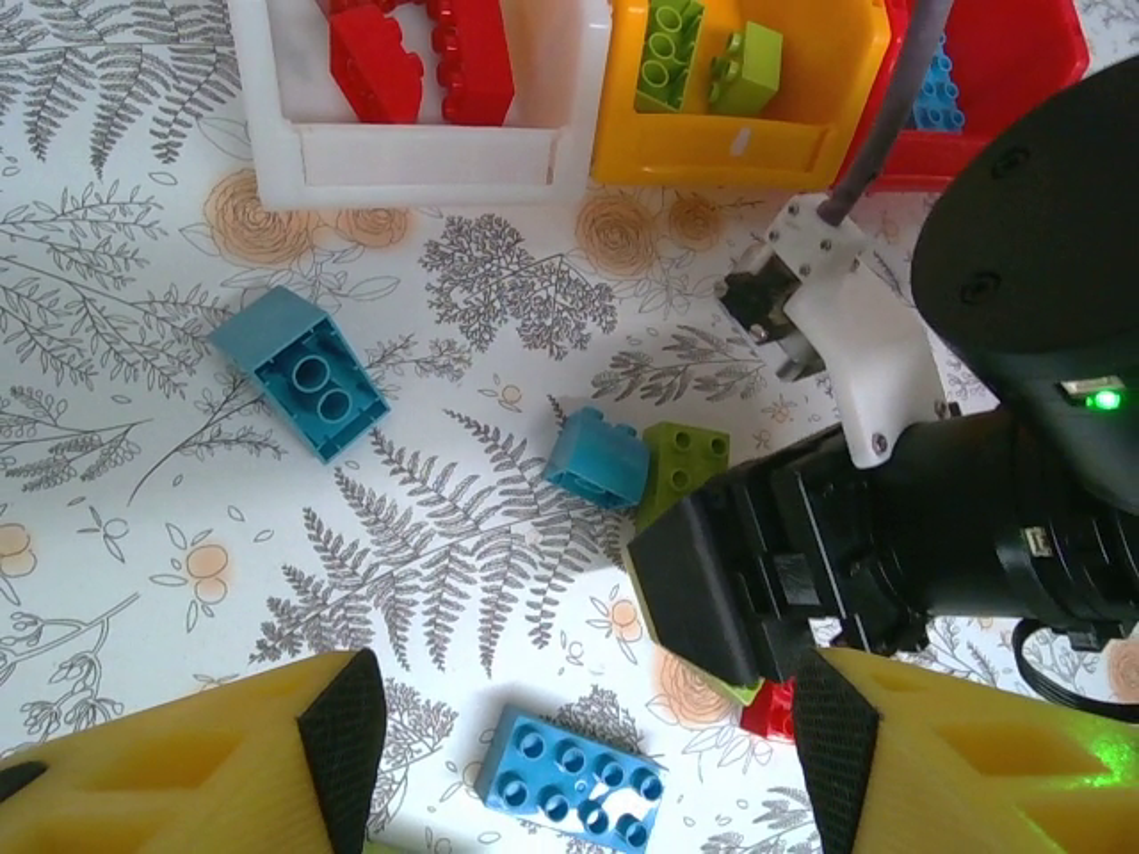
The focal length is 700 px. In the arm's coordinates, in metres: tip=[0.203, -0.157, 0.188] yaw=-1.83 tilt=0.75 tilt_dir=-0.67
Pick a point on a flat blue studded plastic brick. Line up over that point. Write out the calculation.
Flat blue studded plastic brick: pixel (573, 778)
Spot straight below the gripper: (420, 623)
Offset right in the picture ≈ 0.053 m
Offset up in the picture ≈ -0.054 m
Picture right, in the arm's axes = (cos(yaw), sin(yaw)) = (cos(-1.83), sin(-1.83)) = (-0.256, -0.967)
Picture up, in the arm's axes = (-sin(yaw), cos(yaw)) = (0.967, -0.256)
Move = offset right * picture right + offset up * picture up = 0.053 * (-0.256, -0.967) + (-0.054) * (0.967, -0.256) = (-0.066, -0.037) m
Target = tip + move = (0.203, -0.157) + (-0.066, -0.037) = (0.137, -0.194) m
Distance to move = sqrt((-0.066)^2 + (-0.037)^2) = 0.076 m
Lined up already (within 0.02 m)? 0.076 >= 0.02, so no
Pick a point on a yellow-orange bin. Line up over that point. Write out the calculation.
Yellow-orange bin: pixel (712, 150)
Spot straight below the gripper: (420, 623)
Offset right in the picture ≈ 0.111 m
Offset up in the picture ≈ 0.192 m
Picture right, in the arm's axes = (cos(yaw), sin(yaw)) = (cos(-1.83), sin(-1.83)) = (-0.256, -0.967)
Picture up, in the arm's axes = (-sin(yaw), cos(yaw)) = (0.967, -0.256)
Move = offset right * picture right + offset up * picture up = 0.111 * (-0.256, -0.967) + 0.192 * (0.967, -0.256) = (0.157, -0.156) m
Target = tip + move = (0.203, -0.157) + (0.157, -0.156) = (0.360, -0.313) m
Distance to move = sqrt(0.157^2 + (-0.156)^2) = 0.221 m
Lined up already (within 0.02 m)? 0.221 >= 0.02, so no
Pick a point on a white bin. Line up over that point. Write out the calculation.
White bin: pixel (411, 157)
Spot straight below the gripper: (420, 623)
Offset right in the picture ≈ -0.014 m
Offset up in the picture ≈ 0.163 m
Picture right, in the arm's axes = (cos(yaw), sin(yaw)) = (cos(-1.83), sin(-1.83)) = (-0.256, -0.967)
Picture up, in the arm's axes = (-sin(yaw), cos(yaw)) = (0.967, -0.256)
Move = offset right * picture right + offset up * picture up = -0.014 * (-0.256, -0.967) + 0.163 * (0.967, -0.256) = (0.161, -0.028) m
Target = tip + move = (0.203, -0.157) + (0.161, -0.028) = (0.364, -0.185) m
Distance to move = sqrt(0.161^2 + (-0.028)^2) = 0.163 m
Lined up already (within 0.02 m)? 0.163 >= 0.02, so no
